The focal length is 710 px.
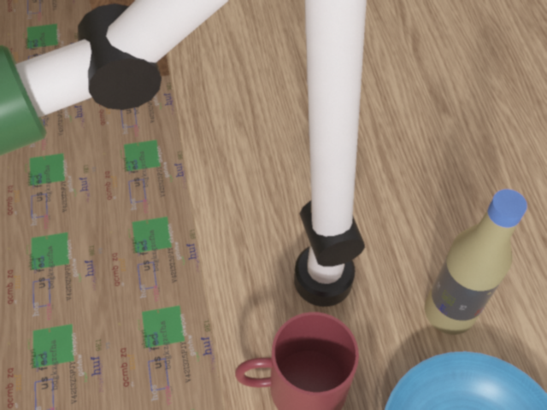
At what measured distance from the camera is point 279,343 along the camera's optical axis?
28.37 inches

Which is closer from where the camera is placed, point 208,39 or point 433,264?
point 433,264

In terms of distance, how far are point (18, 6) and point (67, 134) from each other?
1.910ft

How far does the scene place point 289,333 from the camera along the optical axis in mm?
725

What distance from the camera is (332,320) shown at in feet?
2.314

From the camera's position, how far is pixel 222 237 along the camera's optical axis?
869 mm

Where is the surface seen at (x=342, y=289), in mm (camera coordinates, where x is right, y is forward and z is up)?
(77, 797, -96)

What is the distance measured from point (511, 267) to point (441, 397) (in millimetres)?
194

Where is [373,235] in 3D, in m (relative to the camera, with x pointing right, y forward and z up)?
(0.124, 0.874, -0.037)

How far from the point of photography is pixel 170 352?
1702mm

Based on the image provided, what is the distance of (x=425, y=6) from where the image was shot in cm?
109.6

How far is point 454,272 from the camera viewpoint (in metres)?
0.709

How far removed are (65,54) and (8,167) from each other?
1.591 metres

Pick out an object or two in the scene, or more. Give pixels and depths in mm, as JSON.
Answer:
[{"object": "bottle", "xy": [475, 266], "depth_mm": 683}]

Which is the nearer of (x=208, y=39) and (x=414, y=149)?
(x=414, y=149)

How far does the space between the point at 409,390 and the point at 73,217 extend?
1349 mm

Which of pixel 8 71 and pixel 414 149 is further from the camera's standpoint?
pixel 414 149

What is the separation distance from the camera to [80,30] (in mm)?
524
